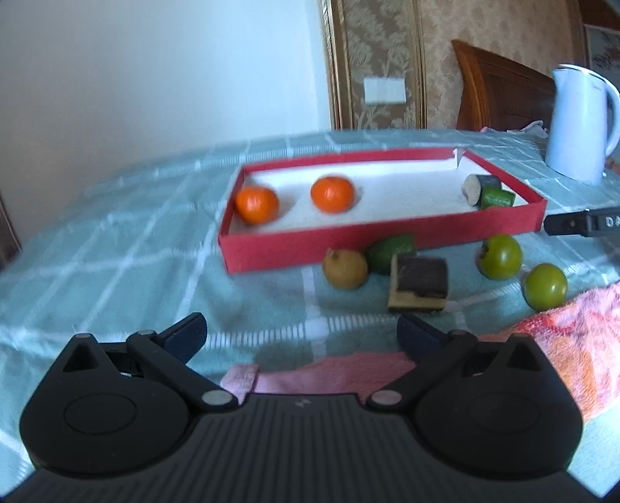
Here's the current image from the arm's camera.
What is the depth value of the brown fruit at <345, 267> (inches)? Its depth is about 7.3 in.
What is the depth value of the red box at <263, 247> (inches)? Its depth is about 8.1 in.
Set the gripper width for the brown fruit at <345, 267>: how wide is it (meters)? Somewhere near 0.030 m.
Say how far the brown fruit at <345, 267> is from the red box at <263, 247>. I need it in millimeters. roughly 61 mm
